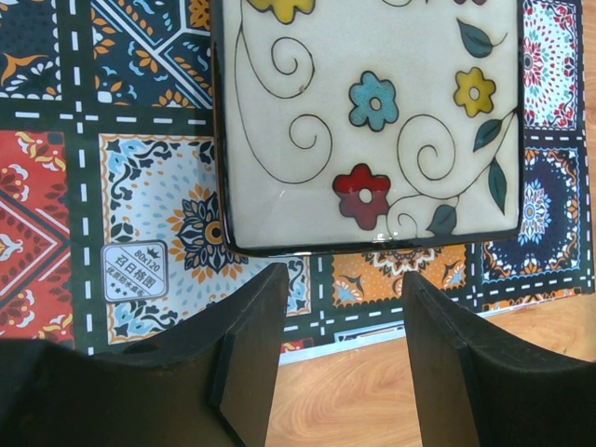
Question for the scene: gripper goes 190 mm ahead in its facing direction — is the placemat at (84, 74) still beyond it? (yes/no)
No.

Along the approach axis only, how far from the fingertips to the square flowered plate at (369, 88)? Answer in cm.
13.9

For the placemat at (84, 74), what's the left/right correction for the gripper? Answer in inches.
4.9 to the left

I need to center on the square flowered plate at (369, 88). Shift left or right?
right

